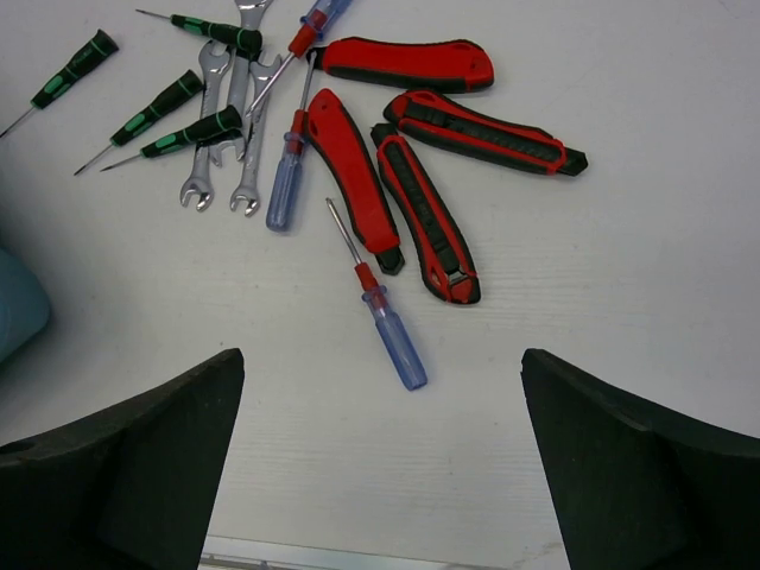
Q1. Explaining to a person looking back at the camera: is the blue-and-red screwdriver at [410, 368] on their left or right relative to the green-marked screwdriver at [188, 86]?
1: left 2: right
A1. 1

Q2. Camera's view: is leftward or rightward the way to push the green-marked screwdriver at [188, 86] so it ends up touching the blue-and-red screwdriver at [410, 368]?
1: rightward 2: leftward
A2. 1

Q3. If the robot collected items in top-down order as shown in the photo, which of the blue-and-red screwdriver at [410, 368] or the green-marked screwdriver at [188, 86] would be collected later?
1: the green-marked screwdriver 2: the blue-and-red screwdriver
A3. 2

